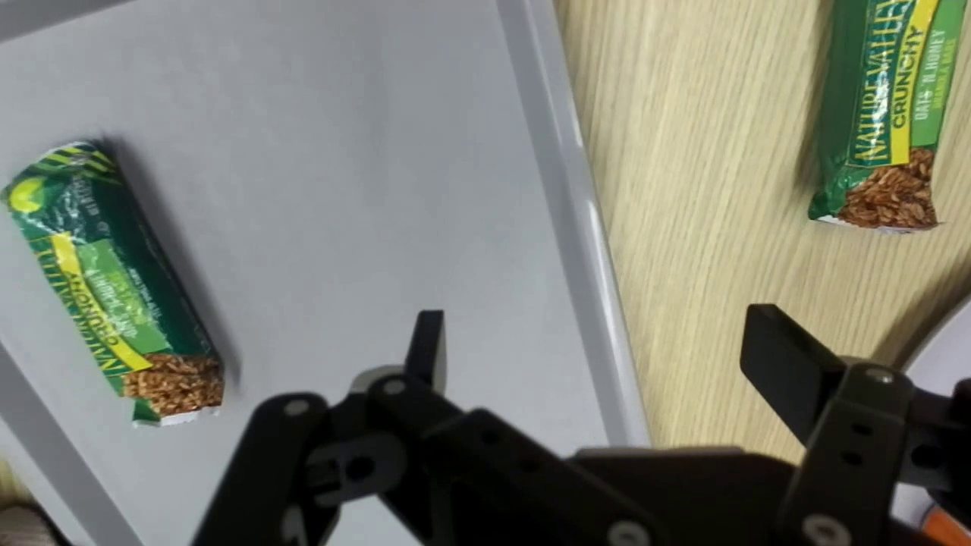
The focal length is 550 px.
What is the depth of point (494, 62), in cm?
22.4
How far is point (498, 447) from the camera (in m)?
0.087
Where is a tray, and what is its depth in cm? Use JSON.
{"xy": [341, 190], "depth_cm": 24.0}
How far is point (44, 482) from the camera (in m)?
0.276
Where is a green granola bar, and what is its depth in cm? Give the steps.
Location: (114, 288)
Endpoints: (43, 155), (192, 416)
Size in pixels = sqrt((192 - 43)**2 + (416 - 155)**2) = 301 px
True size ~ 12.5 cm
Depth = focal length * true size / size in pixels = 550 * 12.5 / 301 = 22.8 cm
